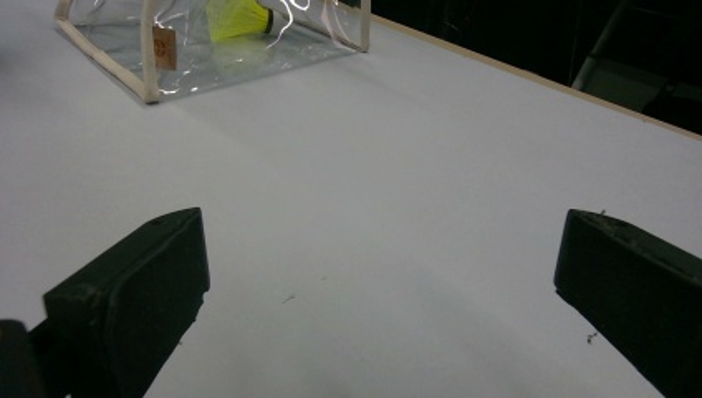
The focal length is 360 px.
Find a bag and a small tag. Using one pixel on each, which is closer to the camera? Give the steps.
Bag: pixel (206, 50), depth ≈ 36.9 cm
Small tag: pixel (164, 47), depth ≈ 28.3 cm
Depths: 28.3 < 36.9
Closer to the camera: small tag
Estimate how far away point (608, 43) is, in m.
1.324
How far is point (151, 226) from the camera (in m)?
0.076
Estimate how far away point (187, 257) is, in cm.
7.6
